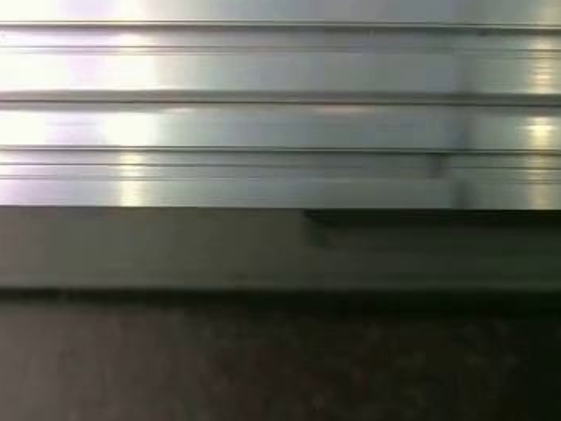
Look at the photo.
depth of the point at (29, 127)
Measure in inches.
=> 8.7 in
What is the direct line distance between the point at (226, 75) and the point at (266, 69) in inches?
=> 0.5 in
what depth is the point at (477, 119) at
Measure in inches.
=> 8.8 in
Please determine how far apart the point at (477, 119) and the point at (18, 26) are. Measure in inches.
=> 6.4 in
